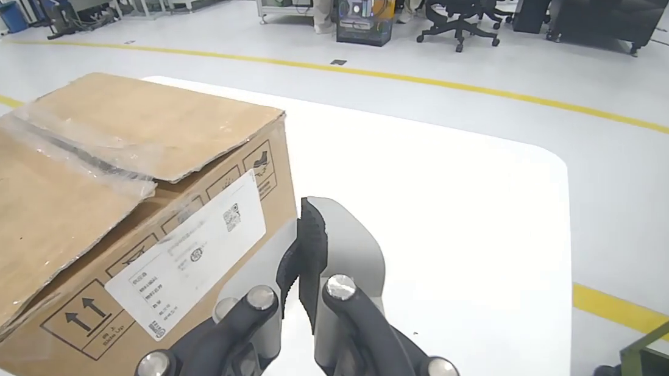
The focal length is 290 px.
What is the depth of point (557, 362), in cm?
23.9
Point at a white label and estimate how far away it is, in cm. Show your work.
Pixel: (178, 270)
Endpoints: (130, 314), (258, 194)
Size in the image = sqrt((258 - 130)^2 + (314 - 194)^2) = 175 px
True size ≈ 12.7 cm
Depth = focal length * true size / size in the image = 290 * 12.7 / 175 = 21.0 cm
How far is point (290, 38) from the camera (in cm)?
290.2
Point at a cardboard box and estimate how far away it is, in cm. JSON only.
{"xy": [49, 208], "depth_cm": 18.0}
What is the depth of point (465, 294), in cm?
29.2
